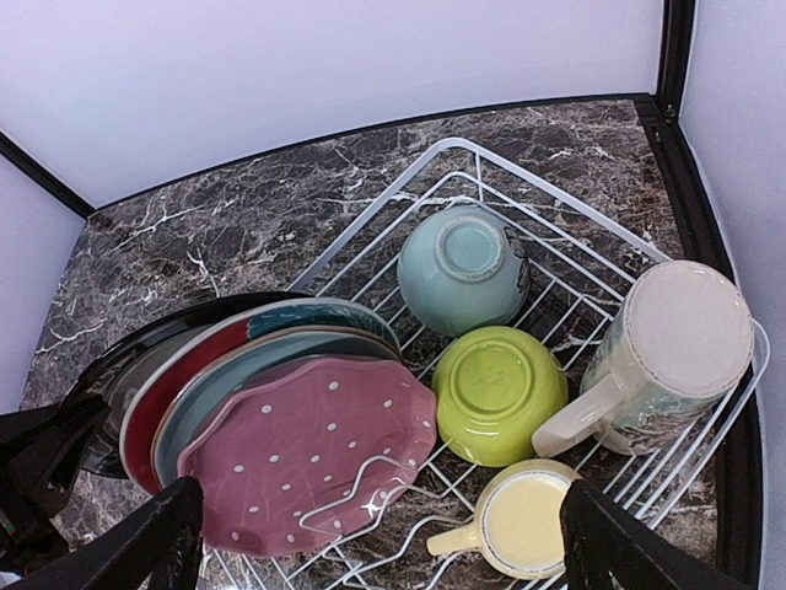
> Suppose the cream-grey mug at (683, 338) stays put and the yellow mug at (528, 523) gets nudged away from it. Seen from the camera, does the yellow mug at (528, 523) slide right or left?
left
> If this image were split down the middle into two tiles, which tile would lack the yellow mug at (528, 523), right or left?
left
